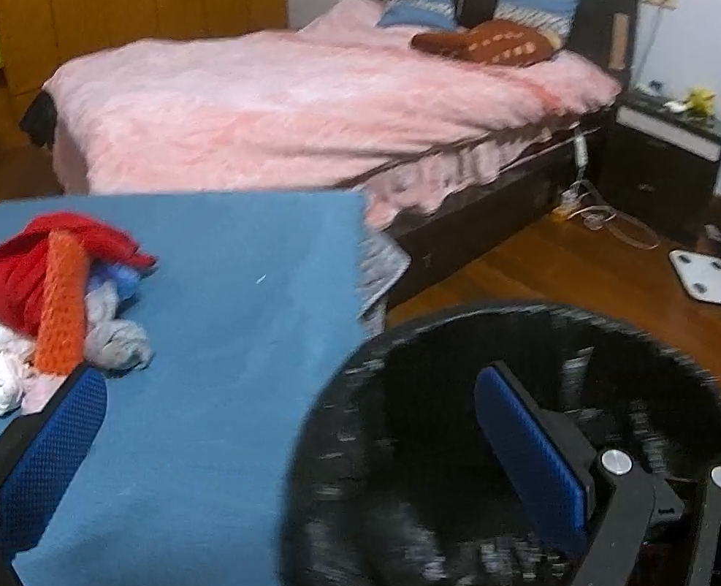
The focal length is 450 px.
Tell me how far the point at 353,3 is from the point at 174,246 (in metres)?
2.46

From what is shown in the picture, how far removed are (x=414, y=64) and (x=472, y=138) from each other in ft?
1.33

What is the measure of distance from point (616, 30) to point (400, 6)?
1145 mm

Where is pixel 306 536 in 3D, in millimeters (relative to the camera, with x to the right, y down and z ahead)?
(-22, 120, 195)

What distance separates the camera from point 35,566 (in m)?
0.17

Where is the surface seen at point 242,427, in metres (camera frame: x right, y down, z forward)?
(-0.076, 0.092, 0.285)

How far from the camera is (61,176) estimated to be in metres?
1.40

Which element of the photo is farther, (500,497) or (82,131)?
(82,131)

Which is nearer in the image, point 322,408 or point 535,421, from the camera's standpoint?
point 535,421

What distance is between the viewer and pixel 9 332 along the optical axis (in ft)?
0.85

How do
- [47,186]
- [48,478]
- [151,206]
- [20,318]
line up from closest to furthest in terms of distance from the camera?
1. [48,478]
2. [20,318]
3. [151,206]
4. [47,186]

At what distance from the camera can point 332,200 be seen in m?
0.56

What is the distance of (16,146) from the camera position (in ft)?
7.64

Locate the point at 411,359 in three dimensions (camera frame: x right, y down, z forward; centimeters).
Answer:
(3.9, 4.9, 33.2)

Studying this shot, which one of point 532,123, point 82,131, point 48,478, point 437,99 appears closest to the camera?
point 48,478

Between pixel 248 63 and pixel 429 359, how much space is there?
132.4 cm

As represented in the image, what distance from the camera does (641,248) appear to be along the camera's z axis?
4.683ft

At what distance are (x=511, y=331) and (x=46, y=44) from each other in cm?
323.1

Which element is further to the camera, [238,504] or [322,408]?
[322,408]

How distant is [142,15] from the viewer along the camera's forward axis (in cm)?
243.2

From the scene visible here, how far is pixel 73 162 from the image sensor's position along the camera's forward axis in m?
1.09

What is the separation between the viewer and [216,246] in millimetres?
458

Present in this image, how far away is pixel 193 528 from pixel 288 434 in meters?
0.09
